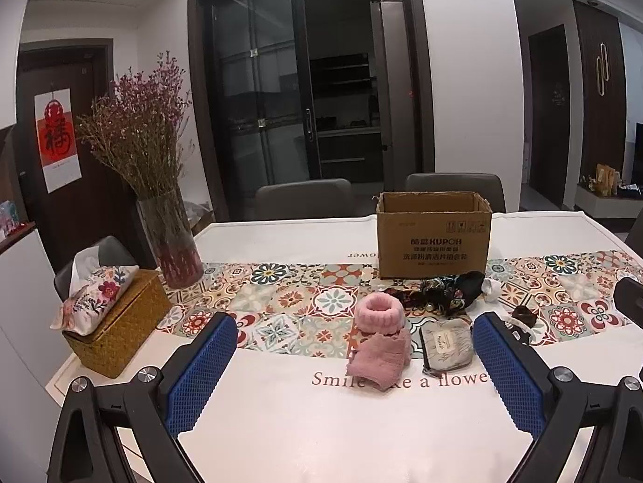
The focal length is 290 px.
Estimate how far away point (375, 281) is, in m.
0.613
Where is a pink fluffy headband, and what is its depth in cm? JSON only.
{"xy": [381, 313], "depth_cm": 44.7}
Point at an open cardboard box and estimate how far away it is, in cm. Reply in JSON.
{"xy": [433, 234], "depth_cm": 54.9}
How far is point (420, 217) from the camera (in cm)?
54.0
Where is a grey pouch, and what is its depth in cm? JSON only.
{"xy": [445, 348], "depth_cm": 40.5}
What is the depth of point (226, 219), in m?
2.025
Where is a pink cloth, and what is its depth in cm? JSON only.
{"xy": [381, 355], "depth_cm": 38.2}
